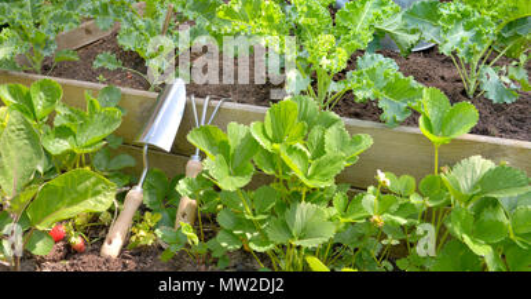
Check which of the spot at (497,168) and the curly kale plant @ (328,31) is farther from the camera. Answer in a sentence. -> Given the spot at (497,168) and the curly kale plant @ (328,31), the farther one from the lens is the curly kale plant @ (328,31).
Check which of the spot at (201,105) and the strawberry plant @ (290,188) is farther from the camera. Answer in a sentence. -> Given the spot at (201,105) and the strawberry plant @ (290,188), the farther one from the lens is the spot at (201,105).
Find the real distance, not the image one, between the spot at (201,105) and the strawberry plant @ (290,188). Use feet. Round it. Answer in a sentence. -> The 3D distance between the spot at (201,105) and the strawberry plant @ (290,188) comes to 1 foot.
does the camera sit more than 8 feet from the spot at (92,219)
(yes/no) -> No.
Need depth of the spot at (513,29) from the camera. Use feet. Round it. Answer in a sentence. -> The range from the camera to the spot at (513,29) is 6 feet.
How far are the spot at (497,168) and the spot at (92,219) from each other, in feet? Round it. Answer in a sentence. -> Taking depth into account, the spot at (497,168) and the spot at (92,219) are 3 feet apart.
